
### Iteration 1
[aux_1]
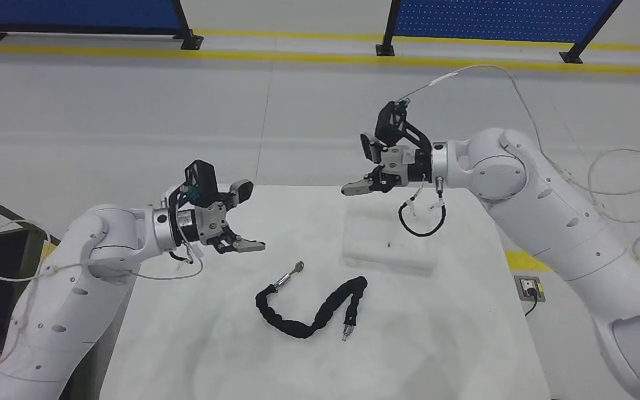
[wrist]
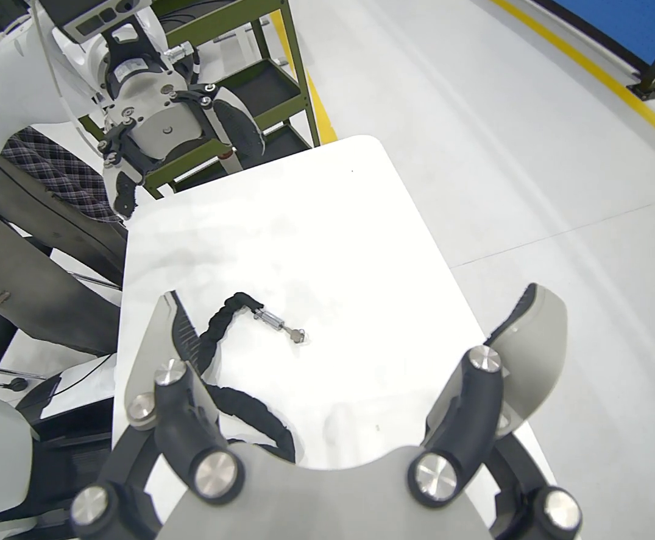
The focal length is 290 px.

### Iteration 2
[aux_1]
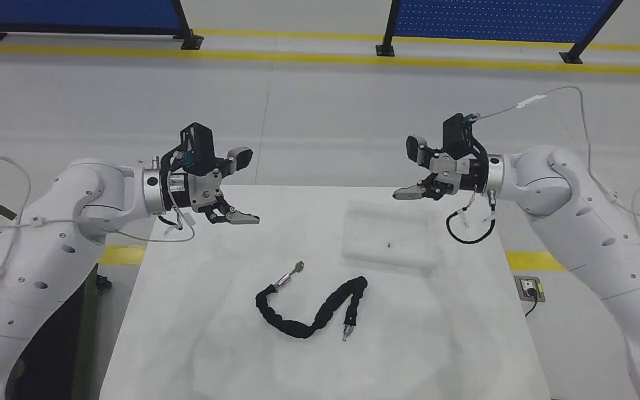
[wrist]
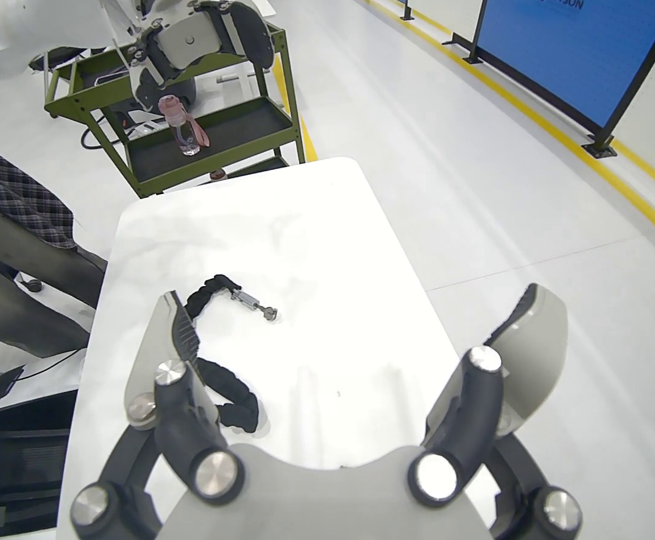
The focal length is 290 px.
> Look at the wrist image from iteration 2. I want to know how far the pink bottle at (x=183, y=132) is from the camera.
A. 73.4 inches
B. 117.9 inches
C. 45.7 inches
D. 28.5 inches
C. 45.7 inches
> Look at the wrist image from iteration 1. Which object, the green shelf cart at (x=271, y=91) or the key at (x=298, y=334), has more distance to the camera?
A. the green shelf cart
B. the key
A. the green shelf cart
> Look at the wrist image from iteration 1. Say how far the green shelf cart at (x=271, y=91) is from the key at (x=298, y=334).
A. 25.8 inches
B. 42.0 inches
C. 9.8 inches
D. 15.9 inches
B. 42.0 inches
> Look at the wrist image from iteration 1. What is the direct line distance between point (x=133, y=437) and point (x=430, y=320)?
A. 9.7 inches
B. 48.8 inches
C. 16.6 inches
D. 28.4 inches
C. 16.6 inches
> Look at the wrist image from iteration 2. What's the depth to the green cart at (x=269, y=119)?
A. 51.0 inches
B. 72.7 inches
A. 51.0 inches
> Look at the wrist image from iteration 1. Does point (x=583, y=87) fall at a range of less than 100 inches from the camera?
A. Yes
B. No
A. Yes
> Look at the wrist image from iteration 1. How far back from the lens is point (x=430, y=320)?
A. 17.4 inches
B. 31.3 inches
A. 17.4 inches
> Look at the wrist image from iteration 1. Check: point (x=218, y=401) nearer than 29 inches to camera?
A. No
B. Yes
B. Yes
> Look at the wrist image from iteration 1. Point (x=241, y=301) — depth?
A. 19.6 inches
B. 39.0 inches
A. 19.6 inches
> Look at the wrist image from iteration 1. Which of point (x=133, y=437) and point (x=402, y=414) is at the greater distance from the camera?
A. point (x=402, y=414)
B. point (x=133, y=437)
A. point (x=402, y=414)
